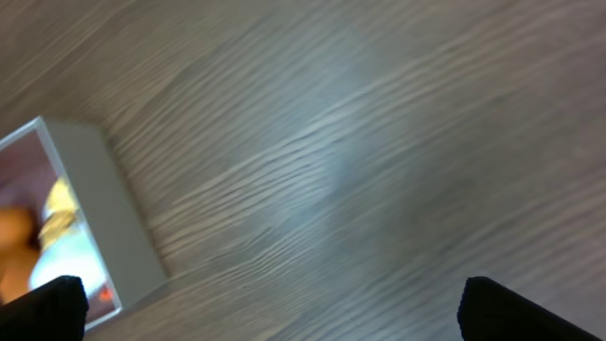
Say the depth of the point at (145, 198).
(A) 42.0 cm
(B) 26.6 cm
A
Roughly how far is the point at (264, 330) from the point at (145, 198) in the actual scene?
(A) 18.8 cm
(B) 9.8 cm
A
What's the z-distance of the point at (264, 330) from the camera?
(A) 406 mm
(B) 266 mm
A
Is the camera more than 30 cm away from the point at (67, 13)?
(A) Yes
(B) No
A
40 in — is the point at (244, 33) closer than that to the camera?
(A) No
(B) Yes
B
